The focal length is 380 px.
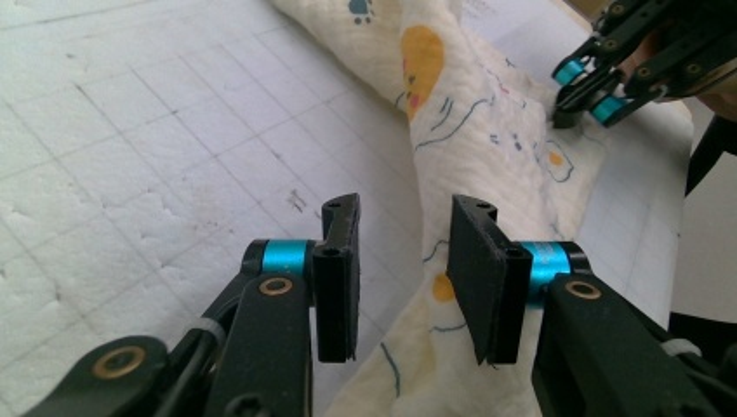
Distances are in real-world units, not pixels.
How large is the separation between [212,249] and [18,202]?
5.2 centimetres

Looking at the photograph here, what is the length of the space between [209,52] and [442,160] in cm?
10.9

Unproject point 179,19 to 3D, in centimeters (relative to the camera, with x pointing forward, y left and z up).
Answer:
(16.4, 8.3, 8.3)

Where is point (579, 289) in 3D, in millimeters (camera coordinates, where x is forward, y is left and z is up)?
(71, -40, -15)

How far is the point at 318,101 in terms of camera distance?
172mm

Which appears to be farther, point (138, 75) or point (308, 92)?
point (308, 92)

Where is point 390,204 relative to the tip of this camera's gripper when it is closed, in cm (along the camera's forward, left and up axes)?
(4.4, 0.1, 0.9)

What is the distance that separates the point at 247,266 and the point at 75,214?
0.222 ft

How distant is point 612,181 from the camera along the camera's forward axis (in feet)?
0.797

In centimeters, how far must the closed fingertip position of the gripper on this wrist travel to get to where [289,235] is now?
4.1

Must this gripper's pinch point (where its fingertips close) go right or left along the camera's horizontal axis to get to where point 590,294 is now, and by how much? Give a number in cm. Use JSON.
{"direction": "right", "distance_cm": 3.1}

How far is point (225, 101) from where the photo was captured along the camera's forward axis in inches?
5.94

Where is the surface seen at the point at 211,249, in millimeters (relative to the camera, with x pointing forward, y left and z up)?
(118, 50, -13)

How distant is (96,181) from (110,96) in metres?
0.036

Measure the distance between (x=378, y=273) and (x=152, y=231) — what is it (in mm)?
75

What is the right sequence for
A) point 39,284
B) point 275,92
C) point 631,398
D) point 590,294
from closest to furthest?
point 631,398 < point 590,294 < point 39,284 < point 275,92

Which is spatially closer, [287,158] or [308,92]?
[287,158]

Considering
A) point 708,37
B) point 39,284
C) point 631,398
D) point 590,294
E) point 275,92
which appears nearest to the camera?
point 631,398

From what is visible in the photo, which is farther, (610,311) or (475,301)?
(475,301)

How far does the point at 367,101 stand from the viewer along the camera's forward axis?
18.6cm

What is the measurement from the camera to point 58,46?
0.439 feet

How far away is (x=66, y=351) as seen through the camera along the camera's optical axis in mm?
92

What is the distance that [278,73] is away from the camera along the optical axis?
0.561 ft

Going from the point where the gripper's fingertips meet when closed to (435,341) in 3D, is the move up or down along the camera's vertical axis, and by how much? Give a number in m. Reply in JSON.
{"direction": "down", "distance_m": 0.028}

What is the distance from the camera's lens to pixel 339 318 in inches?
2.99

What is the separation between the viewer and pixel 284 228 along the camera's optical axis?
13.2cm
